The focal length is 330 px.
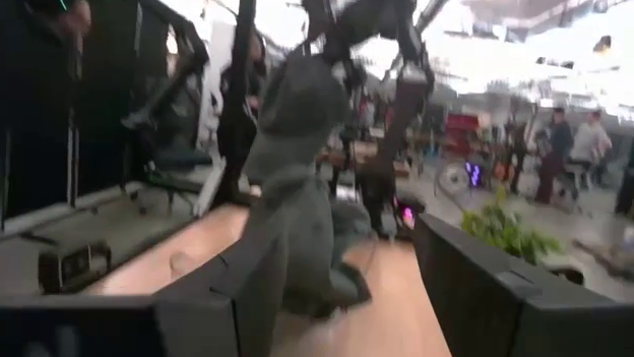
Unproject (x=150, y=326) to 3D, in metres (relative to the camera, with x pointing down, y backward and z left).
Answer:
(0.016, -0.036, 0.018)

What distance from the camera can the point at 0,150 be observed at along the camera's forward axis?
230.9 cm

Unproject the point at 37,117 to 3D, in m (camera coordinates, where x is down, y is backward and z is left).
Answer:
(-0.467, -2.486, 2.143)

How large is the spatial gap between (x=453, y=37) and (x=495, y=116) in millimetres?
1113

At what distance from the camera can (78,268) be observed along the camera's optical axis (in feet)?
1.327

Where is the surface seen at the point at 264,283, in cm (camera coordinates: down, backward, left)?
(2.7, -8.4, 1.3)

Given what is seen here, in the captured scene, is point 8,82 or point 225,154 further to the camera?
point 8,82

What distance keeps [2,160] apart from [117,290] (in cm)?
278.4

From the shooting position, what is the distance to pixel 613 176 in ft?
12.708

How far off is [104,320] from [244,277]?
0.113ft

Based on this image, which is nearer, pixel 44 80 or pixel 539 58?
pixel 44 80

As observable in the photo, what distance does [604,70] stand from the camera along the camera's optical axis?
3766 mm

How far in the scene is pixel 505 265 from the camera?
7.0 cm

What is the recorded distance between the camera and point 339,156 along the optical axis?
81.20 inches

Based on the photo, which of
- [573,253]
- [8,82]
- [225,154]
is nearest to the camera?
[225,154]

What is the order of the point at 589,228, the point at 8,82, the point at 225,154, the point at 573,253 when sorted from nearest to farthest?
the point at 225,154 → the point at 8,82 → the point at 573,253 → the point at 589,228

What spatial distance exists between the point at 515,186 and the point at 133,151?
4.454 meters

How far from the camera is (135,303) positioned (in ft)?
0.117

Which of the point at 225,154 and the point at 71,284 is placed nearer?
the point at 71,284

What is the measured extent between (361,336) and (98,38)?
10.788ft

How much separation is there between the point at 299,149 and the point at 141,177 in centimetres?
62.0

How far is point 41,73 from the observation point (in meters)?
2.400

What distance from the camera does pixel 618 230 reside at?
133.30 inches
